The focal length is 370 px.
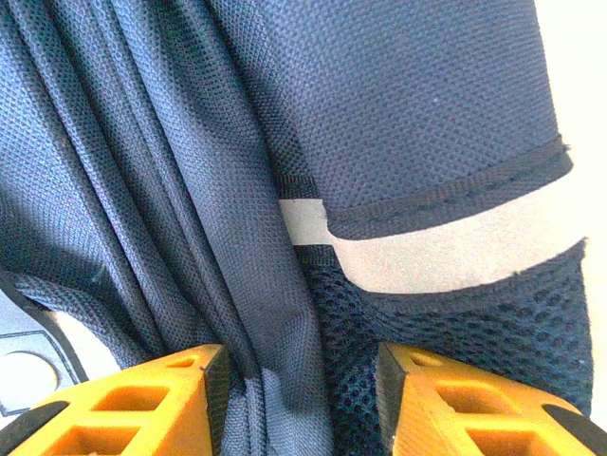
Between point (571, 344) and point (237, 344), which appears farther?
point (237, 344)

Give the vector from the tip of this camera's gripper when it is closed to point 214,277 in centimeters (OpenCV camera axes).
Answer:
(-2.3, -2.0, 0.4)

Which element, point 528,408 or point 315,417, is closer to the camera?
point 528,408

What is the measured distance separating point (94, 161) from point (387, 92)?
0.070 metres

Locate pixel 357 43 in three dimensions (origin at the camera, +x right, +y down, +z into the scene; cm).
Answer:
(1.0, -3.1, 6.4)

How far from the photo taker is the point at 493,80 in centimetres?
6.3

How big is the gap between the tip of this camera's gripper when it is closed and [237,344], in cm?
2.0

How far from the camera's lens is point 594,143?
0.262 ft

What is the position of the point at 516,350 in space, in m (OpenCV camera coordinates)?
(0.043, 0.025, 0.074)

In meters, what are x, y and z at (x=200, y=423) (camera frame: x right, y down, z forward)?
(-0.019, 0.038, 0.071)

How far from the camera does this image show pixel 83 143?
0.292 ft

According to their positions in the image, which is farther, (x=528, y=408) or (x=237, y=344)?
(x=237, y=344)

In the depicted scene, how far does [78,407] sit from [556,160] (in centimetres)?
9.5

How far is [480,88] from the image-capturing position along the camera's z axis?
0.206ft

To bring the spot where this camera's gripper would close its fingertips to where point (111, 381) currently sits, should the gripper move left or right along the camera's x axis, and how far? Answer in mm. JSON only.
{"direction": "left", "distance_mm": 37}

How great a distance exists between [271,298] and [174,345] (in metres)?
0.031

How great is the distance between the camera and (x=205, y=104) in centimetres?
8.4

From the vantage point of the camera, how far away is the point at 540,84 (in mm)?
67

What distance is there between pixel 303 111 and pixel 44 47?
63 millimetres

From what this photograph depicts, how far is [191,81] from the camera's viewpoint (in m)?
0.082

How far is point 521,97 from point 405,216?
0.029 m

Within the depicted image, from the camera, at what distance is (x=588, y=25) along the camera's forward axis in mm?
75

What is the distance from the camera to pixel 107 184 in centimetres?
9.1

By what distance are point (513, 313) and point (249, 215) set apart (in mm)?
59
